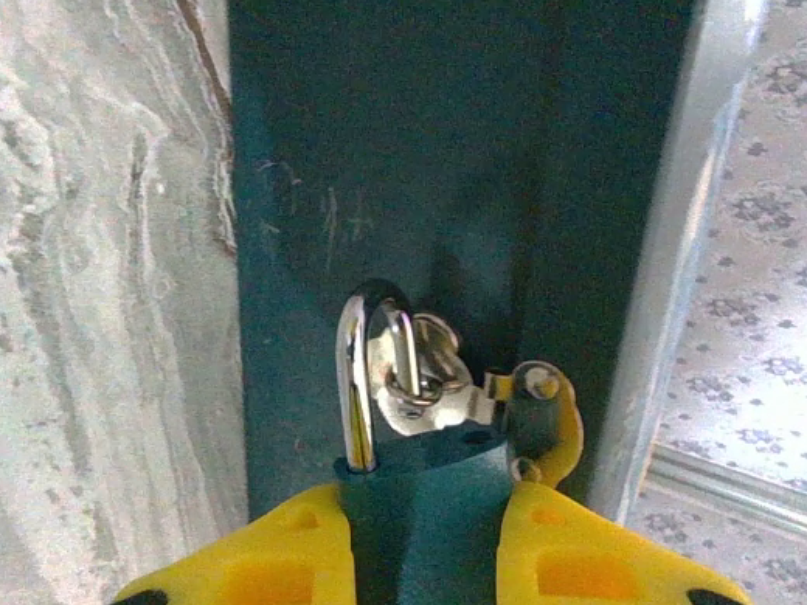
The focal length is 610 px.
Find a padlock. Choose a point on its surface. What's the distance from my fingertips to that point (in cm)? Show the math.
Where the fingertips would meet: at (424, 521), depth ≈ 9.3 cm
Padlock: at (424, 497), depth ≈ 7.9 cm
Ahead = object depth - fingertip depth = 7.9 - 9.3 = -1.4 cm
Right of the fingertips ≈ 0.0 cm
Down from the fingertips ≈ -0.9 cm
Straight-line distance = √(ahead² + right² + down²) = √((-1.4)² + 0.0² + (-0.9)²) = 1.7 cm
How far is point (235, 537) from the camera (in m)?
0.075
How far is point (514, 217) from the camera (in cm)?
8.2
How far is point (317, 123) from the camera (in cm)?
9.6
